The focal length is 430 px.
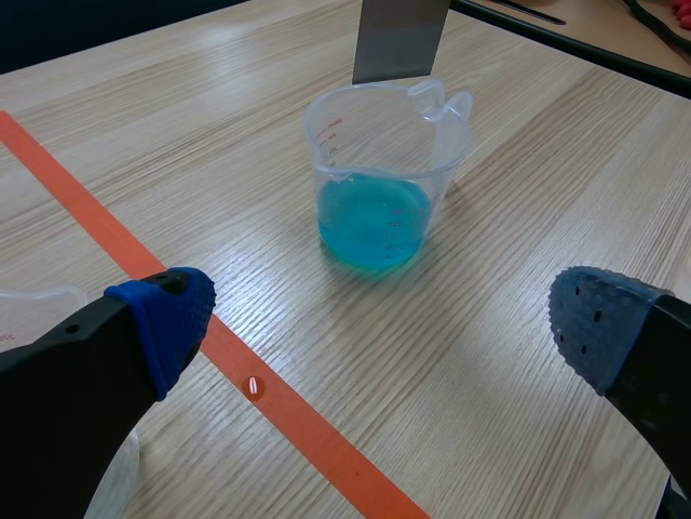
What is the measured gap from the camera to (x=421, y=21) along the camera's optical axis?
19.0cm

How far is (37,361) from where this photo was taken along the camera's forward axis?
6.6cm

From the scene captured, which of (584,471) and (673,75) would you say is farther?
(673,75)

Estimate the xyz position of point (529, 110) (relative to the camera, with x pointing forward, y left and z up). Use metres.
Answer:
(0.424, -0.182, 0.158)

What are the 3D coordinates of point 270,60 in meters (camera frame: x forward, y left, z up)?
(0.456, 0.085, 0.225)

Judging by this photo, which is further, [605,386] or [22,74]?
[22,74]

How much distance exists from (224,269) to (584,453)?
0.229 meters

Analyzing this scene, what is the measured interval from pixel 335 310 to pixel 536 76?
39.1 cm

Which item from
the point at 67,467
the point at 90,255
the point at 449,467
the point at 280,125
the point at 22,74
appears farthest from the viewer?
the point at 22,74

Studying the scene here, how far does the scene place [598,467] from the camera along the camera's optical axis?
21.0 cm

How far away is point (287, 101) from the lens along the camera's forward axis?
0.404 metres

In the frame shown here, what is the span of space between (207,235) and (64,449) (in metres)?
0.230

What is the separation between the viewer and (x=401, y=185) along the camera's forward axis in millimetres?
220

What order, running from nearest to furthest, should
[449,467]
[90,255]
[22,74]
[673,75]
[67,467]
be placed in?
[67,467] < [449,467] < [90,255] < [22,74] < [673,75]

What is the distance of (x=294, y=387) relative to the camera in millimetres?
227

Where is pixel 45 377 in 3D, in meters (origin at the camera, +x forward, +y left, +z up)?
(0.068, 0.049, -0.018)

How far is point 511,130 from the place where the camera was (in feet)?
1.308

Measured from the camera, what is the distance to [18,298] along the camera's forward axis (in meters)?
0.249

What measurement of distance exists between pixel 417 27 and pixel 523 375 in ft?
0.622

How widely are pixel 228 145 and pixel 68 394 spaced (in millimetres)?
314

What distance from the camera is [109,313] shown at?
0.260ft

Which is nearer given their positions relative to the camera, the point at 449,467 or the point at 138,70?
the point at 449,467

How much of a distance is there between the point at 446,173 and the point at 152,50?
0.394m
